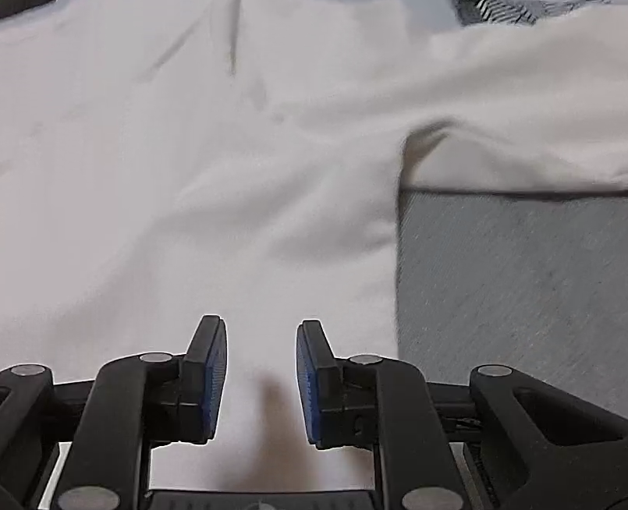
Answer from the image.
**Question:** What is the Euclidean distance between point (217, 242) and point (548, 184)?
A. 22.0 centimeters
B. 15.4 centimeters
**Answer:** B. 15.4 centimeters

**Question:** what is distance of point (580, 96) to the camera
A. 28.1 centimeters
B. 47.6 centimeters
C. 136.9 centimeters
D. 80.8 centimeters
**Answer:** A. 28.1 centimeters

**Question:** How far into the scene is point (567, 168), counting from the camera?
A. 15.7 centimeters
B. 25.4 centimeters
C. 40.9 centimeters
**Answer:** B. 25.4 centimeters

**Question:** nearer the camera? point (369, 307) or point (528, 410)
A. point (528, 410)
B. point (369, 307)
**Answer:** A. point (528, 410)

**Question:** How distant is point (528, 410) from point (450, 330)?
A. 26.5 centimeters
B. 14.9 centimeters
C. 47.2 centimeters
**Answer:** B. 14.9 centimeters

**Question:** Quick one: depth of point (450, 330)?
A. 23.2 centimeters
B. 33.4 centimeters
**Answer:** A. 23.2 centimeters

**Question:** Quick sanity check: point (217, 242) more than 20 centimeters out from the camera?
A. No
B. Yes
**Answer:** B. Yes

